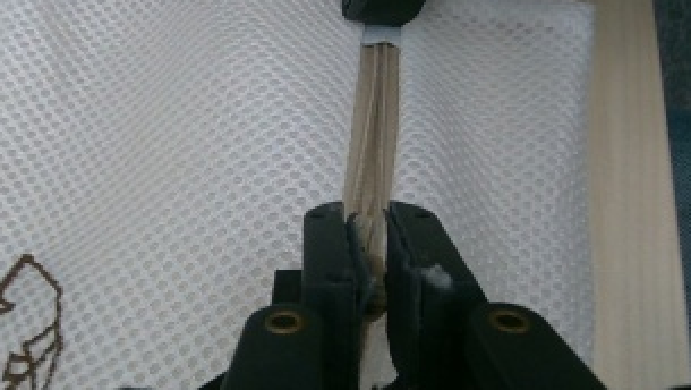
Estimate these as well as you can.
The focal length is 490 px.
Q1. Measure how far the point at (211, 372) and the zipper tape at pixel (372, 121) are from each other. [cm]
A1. 9.2cm

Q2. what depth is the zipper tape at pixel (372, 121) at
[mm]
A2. 163mm

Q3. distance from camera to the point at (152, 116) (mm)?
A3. 166mm

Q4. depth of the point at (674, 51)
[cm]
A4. 104.1cm

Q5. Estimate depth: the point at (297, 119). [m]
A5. 0.163m

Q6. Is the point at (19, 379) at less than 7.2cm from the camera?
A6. no

